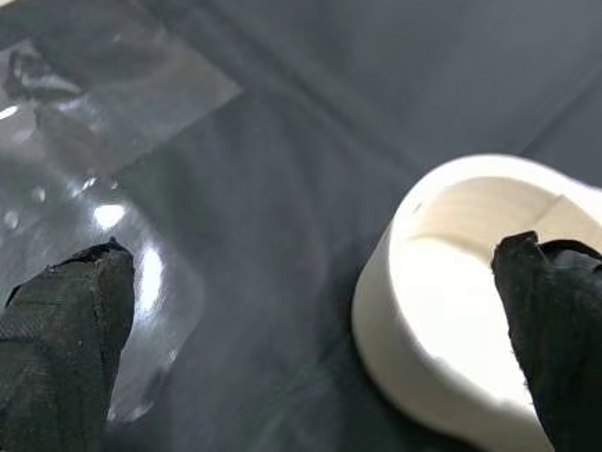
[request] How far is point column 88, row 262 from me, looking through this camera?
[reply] The depth is 95 mm.
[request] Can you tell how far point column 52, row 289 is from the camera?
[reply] Estimated at 87 mm.
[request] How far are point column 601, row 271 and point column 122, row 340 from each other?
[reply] I get 80 mm.
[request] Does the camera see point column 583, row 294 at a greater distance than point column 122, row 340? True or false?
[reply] False
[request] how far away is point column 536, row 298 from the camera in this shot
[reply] Close to 90 mm.
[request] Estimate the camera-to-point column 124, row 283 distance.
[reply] Close to 94 mm.
